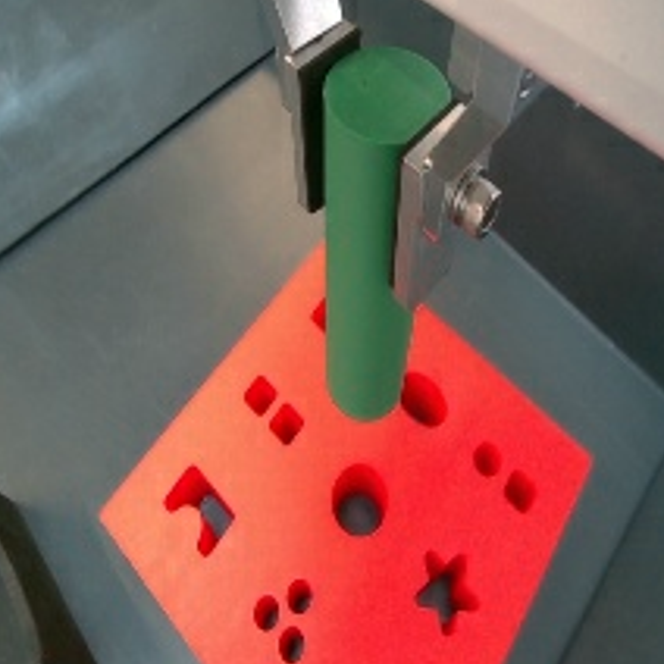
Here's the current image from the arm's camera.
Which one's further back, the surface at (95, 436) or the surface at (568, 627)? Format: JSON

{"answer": "surface at (95, 436)"}

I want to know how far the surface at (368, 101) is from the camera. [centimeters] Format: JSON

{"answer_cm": 12.2}

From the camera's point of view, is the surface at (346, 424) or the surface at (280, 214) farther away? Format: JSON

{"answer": "surface at (280, 214)"}

